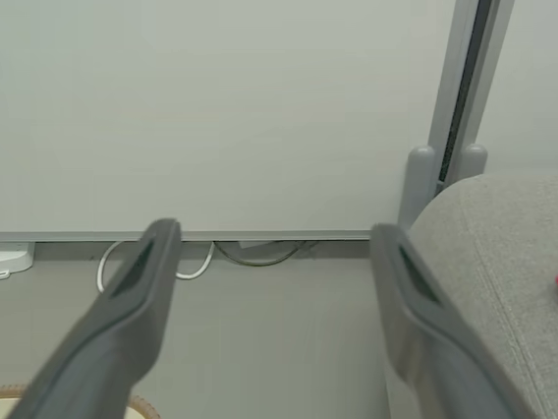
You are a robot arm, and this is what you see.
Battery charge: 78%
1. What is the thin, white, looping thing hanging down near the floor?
A cable
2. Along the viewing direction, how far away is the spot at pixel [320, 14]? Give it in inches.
24.0
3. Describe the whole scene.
Two grey gripper fingers reach in from the bottom of the view toward a large, plain white panel. Cables show beneath the panel's lower edge above a grey floor, and a piece of light grey upholstered furniture is on the right.
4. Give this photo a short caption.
Gripper facing a white panel
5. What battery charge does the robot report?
78%
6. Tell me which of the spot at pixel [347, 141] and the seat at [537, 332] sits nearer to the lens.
seat at [537, 332]
